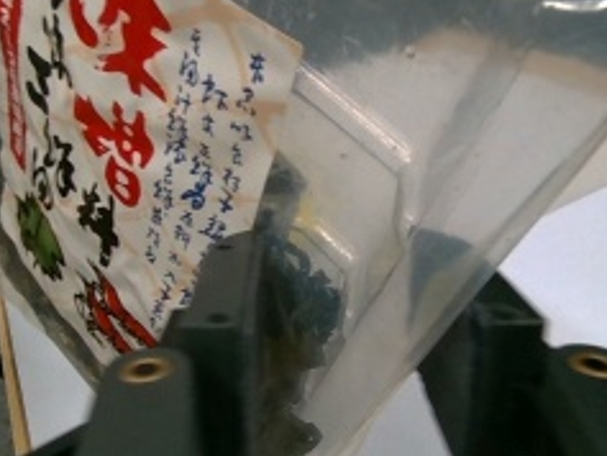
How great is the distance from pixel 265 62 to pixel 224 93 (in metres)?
0.011

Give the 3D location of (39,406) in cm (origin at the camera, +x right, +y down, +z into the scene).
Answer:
(-16.2, 10.9, 33.4)

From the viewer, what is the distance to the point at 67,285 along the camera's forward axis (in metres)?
0.167

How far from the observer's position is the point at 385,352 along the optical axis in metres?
0.094

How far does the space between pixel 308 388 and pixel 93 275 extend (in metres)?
0.074

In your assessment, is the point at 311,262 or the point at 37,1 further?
the point at 37,1

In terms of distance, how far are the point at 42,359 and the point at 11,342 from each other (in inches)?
1.64

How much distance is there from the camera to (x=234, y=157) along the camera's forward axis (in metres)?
0.115

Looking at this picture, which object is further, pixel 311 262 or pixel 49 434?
pixel 49 434

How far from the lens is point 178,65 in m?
0.115

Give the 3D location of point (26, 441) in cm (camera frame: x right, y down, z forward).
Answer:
(-16.6, 12.9, 32.7)

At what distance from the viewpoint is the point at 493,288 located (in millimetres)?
80

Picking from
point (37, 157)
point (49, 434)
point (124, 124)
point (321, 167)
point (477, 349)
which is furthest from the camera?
point (49, 434)

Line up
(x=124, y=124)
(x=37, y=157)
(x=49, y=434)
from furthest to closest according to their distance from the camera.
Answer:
(x=49, y=434)
(x=37, y=157)
(x=124, y=124)

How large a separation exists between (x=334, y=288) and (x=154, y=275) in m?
0.052

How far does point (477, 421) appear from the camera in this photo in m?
0.077

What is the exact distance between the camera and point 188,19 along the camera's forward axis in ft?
0.362

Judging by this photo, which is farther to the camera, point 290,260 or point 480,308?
point 290,260

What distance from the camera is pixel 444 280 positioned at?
7.9 cm

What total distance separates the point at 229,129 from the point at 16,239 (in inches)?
4.28

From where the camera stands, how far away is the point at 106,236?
0.144m

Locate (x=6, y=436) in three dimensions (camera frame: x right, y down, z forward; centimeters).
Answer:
(-64.2, 45.1, 117.3)
